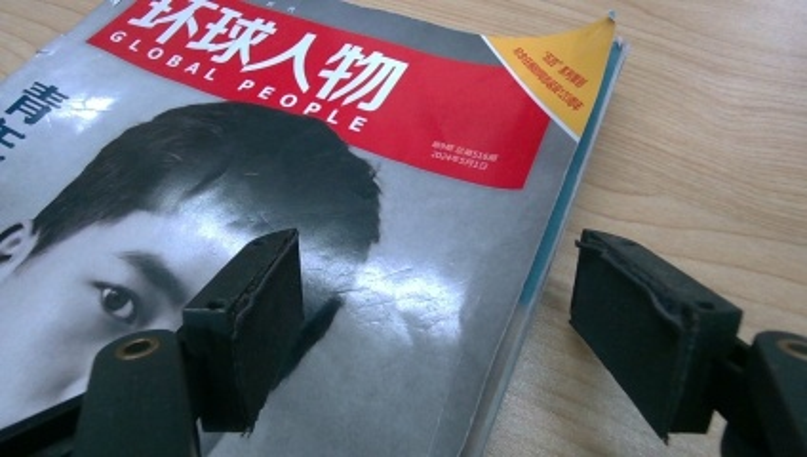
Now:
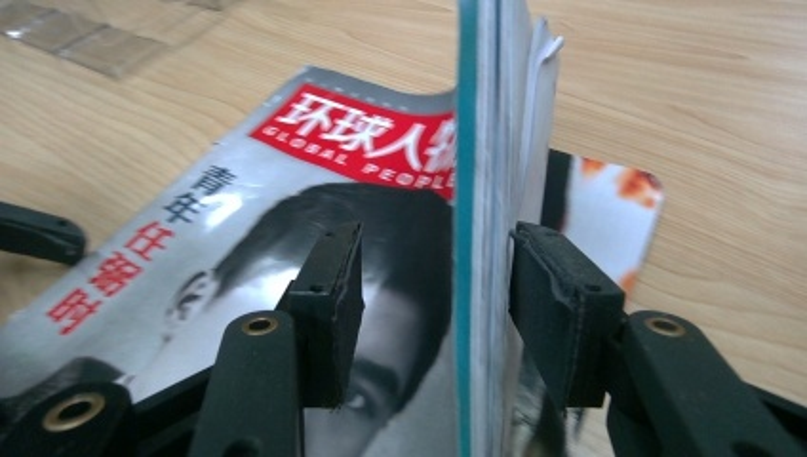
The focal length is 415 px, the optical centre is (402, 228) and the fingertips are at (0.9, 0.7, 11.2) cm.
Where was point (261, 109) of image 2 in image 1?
[106, 7]
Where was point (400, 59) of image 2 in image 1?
out of view
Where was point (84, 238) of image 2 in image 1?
out of view
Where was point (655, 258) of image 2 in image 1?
[588, 174]
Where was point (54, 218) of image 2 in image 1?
out of view
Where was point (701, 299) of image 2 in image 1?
[636, 219]
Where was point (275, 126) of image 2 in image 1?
[123, 30]
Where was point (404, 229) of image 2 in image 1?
[287, 163]
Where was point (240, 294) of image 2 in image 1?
[66, 250]
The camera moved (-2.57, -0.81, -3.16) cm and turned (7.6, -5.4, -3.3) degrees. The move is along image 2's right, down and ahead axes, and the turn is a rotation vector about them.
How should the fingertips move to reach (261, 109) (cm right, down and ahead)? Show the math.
Same point in image 1: (106, 7)
Lens distortion: small
Corrected for the turn = (106, 7) rotated by (-7.6, 5.4, 3.3) degrees = (186, 70)
Parallax in x = 186 - 261 = -75 px
Pixels from centre = 186 - 402 = -216 px
Depth = (focal length * move right - pixels from centre * move ahead) / parallax = (415 * (-2.57) - (-216) * (-3.16)) / (-75) = (-1066.55 - 682.56) / (-75) = -1749.11 / (-75) = 23.3 cm
Right of the camera = (x - centre x) * depth / focal length = (261 - 402) * 23.3 / 415 = -7.9 cm
Down from the camera = (y - centre y) * depth / focal length = (109 - 228) * 23.3 / 415 = -6.7 cm
From the fingertips = (right, down, depth) - fingertips = (-7.9, -6.7, 23.3) - (0.9, 0.7, 11.2) = (-8.8, -7.4, 12.1) cm
Between the fingers? no
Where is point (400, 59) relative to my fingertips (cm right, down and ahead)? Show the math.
Same point in image 1: out of view, so can't triangulate
Depth by eye: about 26.0 cm
Right of the camera = (x - centre x) * depth / focal length = (400 - 402) * 26.0 / 415 = -0.1 cm
Down from the camera = (y - centre y) * depth / focal length = (59 - 228) * 26.0 / 415 = -10.6 cm
From the fingertips = (right, down, depth) - fingertips = (-0.1, -10.6, 26.0) - (0.9, 0.7, 11.2) = (-1.0, -11.3, 14.8) cm
Between the fingers? no
